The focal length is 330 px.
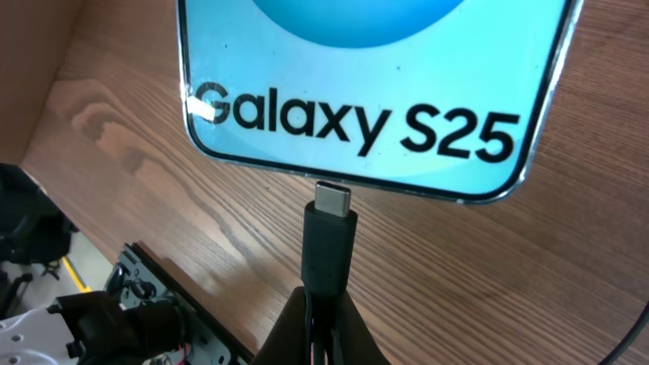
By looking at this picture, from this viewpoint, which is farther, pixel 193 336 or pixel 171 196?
pixel 171 196

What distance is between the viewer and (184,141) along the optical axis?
48.3 cm

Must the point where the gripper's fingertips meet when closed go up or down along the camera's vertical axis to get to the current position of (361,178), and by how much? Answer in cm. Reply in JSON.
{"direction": "up", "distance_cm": 3.5}

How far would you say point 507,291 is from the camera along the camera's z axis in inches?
11.51

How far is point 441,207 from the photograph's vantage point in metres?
0.324

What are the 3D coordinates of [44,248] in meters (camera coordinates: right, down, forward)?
(-1.615, 0.392, 1.898)

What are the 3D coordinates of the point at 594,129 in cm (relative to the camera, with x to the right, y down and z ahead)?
(23.7, -4.5, 28.2)

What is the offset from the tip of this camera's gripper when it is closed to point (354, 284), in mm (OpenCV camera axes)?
(36, 75, 256)

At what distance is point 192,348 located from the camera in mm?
398

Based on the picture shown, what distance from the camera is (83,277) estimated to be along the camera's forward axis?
1.939m

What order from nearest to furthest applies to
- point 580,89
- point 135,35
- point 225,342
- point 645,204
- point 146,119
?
point 645,204 < point 580,89 < point 225,342 < point 146,119 < point 135,35

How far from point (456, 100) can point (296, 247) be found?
33.3 cm

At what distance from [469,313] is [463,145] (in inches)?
11.25

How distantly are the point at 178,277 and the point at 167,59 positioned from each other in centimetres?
33.9

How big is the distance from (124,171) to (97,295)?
0.828ft

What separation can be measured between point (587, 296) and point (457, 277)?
100 mm

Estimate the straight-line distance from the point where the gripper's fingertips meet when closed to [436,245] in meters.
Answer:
0.255

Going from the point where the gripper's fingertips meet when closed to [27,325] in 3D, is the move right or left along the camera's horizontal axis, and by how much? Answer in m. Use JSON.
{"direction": "left", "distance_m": 0.248}

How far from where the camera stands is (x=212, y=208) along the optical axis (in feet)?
1.455

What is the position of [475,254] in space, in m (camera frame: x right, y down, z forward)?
(0.144, 0.069, 0.307)

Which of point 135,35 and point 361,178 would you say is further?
point 135,35

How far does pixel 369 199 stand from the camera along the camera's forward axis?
0.355m

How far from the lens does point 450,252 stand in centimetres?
31.6

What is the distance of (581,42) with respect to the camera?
0.964 feet

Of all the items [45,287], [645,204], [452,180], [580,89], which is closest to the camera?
[452,180]

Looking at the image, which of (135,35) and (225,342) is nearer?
(225,342)

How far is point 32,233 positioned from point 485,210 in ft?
7.555
